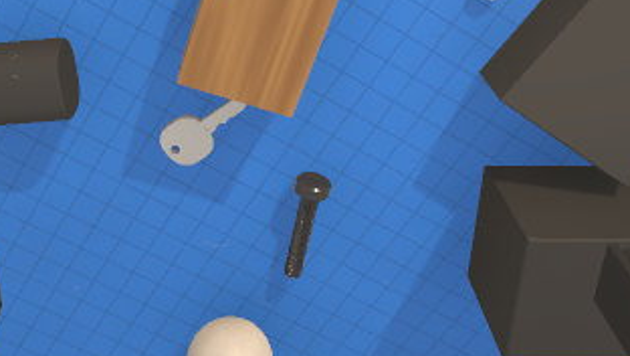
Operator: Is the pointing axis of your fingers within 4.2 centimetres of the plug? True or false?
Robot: false
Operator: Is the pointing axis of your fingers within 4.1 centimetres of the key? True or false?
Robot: false
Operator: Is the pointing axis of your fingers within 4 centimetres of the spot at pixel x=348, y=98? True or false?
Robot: false
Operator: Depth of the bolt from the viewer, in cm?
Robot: 31.3 centimetres
